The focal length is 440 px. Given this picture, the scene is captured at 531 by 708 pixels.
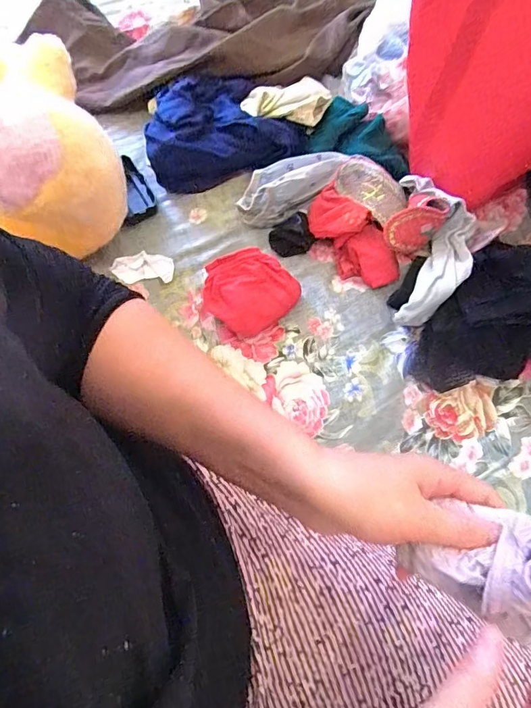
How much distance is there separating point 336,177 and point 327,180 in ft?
0.041

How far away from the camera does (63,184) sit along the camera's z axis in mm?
397

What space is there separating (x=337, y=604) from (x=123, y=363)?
253mm

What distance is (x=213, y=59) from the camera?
600 millimetres

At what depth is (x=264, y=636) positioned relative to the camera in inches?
13.49

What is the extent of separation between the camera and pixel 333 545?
15.18 inches

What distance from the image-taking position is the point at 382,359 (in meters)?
0.505

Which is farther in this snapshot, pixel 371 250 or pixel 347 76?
pixel 347 76

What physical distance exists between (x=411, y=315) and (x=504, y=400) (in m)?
0.138

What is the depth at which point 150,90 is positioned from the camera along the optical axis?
2.120ft

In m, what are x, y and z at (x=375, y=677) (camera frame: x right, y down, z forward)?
(0.084, 0.248, 0.340)

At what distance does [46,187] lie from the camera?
15.38 inches

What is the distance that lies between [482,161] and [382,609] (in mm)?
458

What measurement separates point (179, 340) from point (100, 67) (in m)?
0.612

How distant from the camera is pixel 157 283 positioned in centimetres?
56.1

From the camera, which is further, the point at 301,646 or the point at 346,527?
the point at 301,646

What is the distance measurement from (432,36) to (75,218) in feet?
1.244

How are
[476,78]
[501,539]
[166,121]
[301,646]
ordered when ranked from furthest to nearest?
[166,121] > [476,78] > [301,646] > [501,539]

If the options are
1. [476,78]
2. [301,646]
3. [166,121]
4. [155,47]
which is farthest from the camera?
[155,47]

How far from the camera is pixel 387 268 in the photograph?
51.5 cm

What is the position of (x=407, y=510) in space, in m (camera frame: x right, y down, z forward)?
(0.081, 0.089, 0.253)

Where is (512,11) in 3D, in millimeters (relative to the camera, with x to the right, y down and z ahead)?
(201, -279, 362)
